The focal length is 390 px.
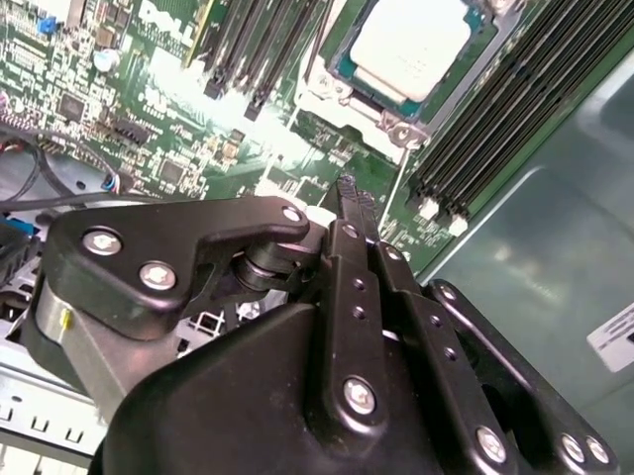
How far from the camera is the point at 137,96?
20.0cm

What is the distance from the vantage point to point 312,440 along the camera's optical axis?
2.37 inches

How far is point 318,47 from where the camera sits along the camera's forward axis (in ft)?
0.60

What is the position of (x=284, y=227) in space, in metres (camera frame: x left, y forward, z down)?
(0.008, 0.107, -0.002)

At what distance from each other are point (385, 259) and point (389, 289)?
15mm

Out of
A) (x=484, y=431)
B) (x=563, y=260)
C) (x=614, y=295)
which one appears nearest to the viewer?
(x=484, y=431)

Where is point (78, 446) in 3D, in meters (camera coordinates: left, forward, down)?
(0.138, 0.227, 0.124)

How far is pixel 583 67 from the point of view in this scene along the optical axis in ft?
0.60

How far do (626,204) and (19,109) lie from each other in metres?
0.29

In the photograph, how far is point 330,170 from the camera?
8.58 inches

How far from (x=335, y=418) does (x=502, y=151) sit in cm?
19.0

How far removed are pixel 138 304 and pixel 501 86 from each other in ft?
0.63

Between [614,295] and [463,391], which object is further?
[614,295]

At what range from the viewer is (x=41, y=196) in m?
0.23

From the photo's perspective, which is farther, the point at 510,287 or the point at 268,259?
the point at 510,287

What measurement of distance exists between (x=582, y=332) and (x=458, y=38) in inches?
5.17

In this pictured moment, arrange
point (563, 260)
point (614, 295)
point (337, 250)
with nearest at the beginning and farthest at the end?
point (337, 250) < point (614, 295) < point (563, 260)

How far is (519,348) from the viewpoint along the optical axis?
16.3cm

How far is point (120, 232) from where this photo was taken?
0.07 meters

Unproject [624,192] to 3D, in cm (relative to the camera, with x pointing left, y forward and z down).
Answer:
(-12.2, 15.3, -1.7)

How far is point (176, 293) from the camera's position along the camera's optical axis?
69mm

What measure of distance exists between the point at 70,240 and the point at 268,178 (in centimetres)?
15.9

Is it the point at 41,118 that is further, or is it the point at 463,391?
the point at 41,118
